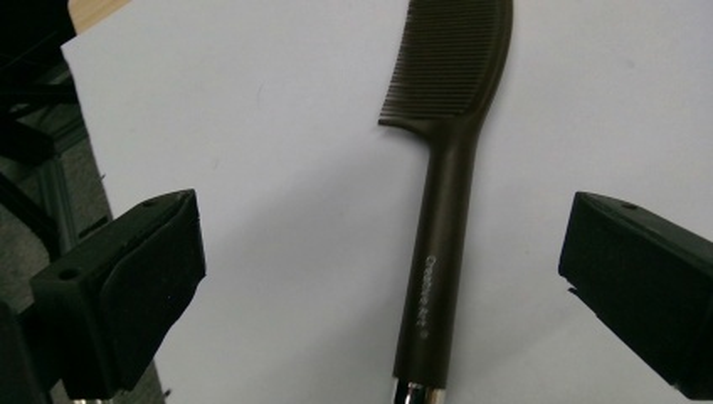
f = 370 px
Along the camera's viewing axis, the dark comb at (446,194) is 0.15 meters out.
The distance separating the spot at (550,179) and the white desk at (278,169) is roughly 0.12 meters.
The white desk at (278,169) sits 0.18 meters from the camera.
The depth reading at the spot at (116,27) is 0.24 meters.
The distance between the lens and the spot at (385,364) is 0.14 meters.
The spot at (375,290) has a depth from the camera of 0.15 meters.
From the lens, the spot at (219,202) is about 0.18 meters away.
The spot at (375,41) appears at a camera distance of 0.19 meters.
